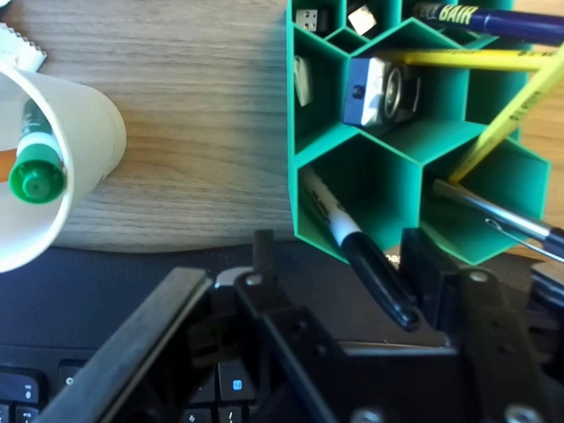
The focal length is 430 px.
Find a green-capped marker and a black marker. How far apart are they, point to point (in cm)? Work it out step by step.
Green-capped marker: at (37, 164), depth ≈ 15.6 cm
Black marker: at (363, 256), depth ≈ 16.8 cm
Gap in the image plane ≈ 12.5 cm
Depth gap = 16.8 - 15.6 = 1.2 cm
Straight-line distance = √(gap in the image plane² + depth gap²) = √(12.5² + 1.2²) = 12.6 cm
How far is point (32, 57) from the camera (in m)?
0.252
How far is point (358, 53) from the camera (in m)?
0.193
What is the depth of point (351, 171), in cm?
25.0
